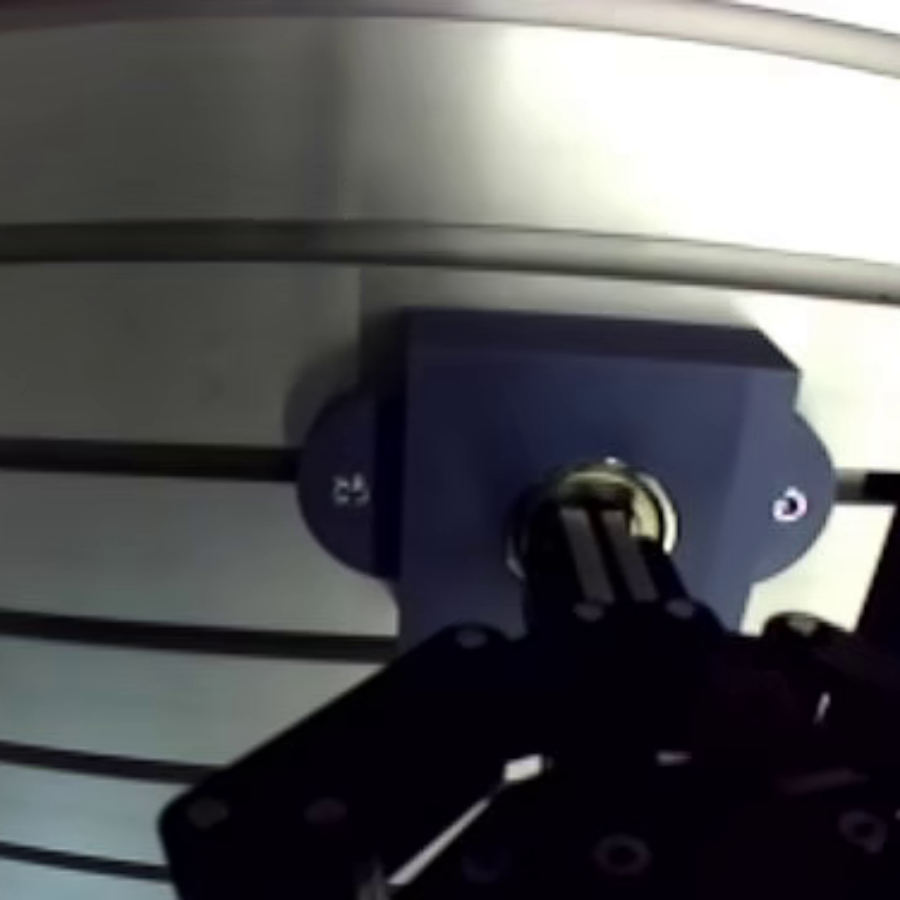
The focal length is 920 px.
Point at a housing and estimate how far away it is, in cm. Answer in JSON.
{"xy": [592, 384], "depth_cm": 16.5}
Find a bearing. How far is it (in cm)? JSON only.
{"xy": [664, 513], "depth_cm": 17.6}
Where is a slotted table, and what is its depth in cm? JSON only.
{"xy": [17, 336], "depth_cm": 18.6}
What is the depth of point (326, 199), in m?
0.173
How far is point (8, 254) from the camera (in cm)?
18.2
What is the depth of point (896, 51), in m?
0.162
